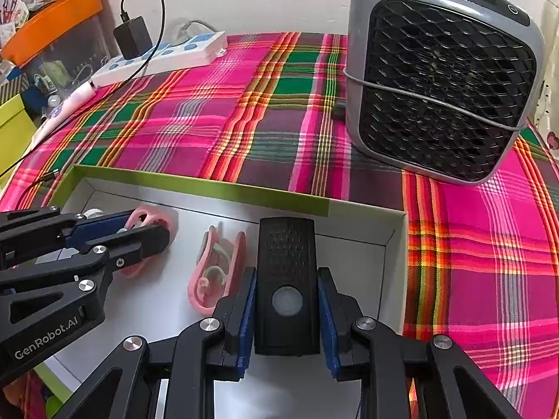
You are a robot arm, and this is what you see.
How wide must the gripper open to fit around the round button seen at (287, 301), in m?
roughly 0.012 meters

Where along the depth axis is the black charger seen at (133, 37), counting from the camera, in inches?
Depth: 10.9 inches.

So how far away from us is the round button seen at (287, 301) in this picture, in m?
About 0.101 meters from the camera.

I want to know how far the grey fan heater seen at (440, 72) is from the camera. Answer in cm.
9.7 centimeters, roughly.

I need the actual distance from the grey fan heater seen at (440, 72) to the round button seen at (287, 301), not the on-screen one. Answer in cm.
Roughly 13.1 centimeters.

